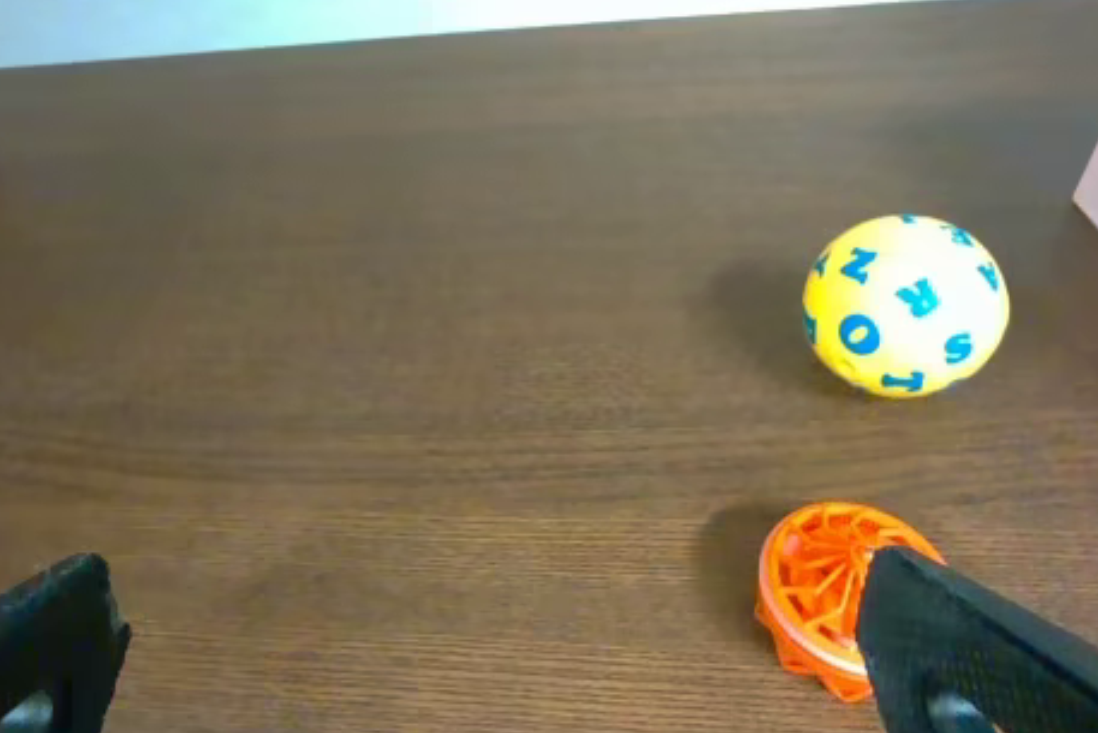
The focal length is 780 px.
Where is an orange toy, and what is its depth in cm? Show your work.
Location: (827, 534)
Edges: (790, 668), (876, 510)
Apparent span = sqrt((876 - 790)^2 + (668 - 510)^2) = 180 px
Physical span: about 5.3 cm
Depth = focal length * physical span / apparent span = 780 * 5.3 / 180 = 23.0 cm
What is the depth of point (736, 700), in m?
0.22
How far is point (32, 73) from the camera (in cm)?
63.7
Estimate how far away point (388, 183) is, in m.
0.44
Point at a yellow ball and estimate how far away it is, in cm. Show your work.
Location: (904, 287)
Edges: (875, 219), (932, 390)
Apparent span = sqrt((932 - 875)^2 + (390 - 219)^2) = 180 px
Physical span: about 6.2 cm
Depth = focal length * physical span / apparent span = 780 * 6.2 / 180 = 26.9 cm
